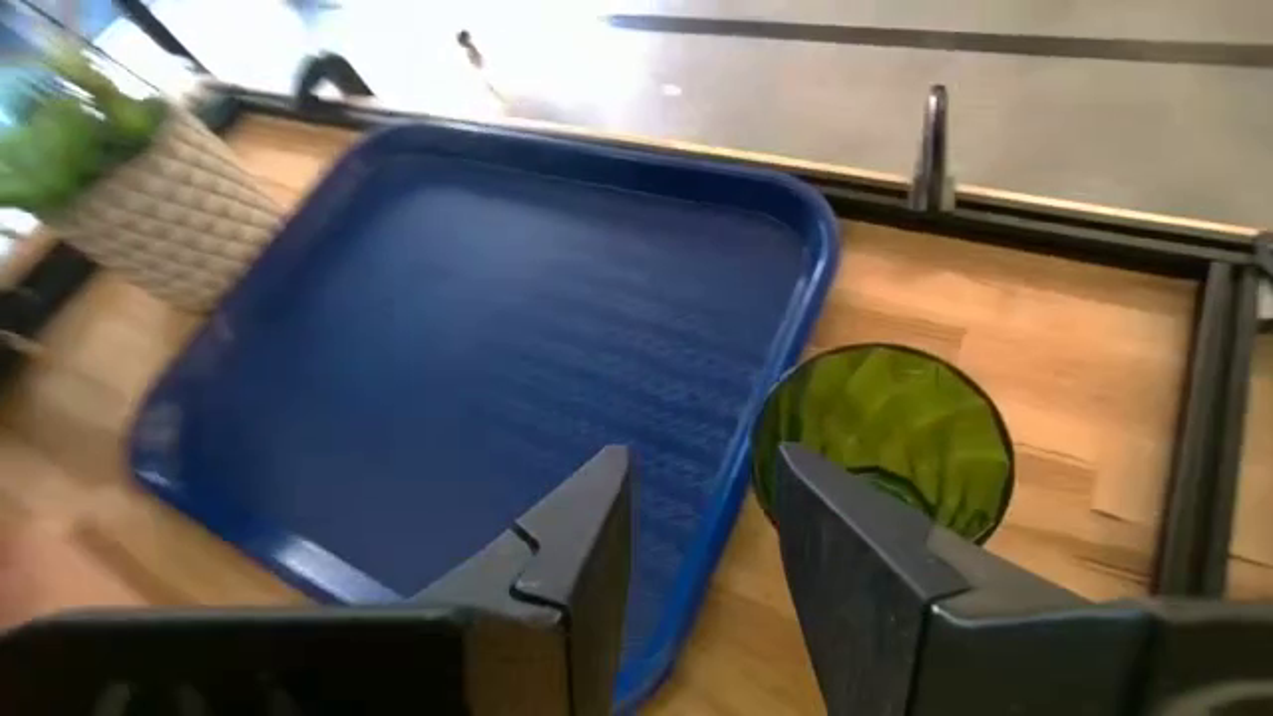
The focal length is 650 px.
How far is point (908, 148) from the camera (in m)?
1.535
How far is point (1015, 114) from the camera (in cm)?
150.2
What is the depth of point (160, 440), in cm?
47.4
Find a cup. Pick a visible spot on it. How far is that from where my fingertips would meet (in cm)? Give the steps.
Where the fingertips would meet: at (711, 470), depth ≈ 10.9 cm
Cup: at (886, 438), depth ≈ 23.6 cm
Ahead = object depth - fingertip depth = 23.6 - 10.9 = 12.7 cm
Right of the fingertips ≈ 7.6 cm
Down from the fingertips ≈ 1.0 cm
Distance = √(ahead² + right² + down²) = √(12.7² + 7.6² + 1.0²) = 14.8 cm
